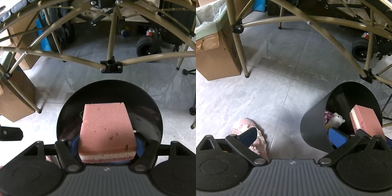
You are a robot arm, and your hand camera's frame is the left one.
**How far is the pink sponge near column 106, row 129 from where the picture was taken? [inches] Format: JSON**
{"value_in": 5.2}

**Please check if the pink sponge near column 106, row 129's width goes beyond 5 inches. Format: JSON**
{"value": false}

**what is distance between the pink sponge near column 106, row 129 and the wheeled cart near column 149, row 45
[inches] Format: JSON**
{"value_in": 25.7}

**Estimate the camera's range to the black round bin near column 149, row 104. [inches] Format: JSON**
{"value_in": 9.7}

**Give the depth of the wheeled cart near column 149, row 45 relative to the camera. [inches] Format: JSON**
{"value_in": 22.8}

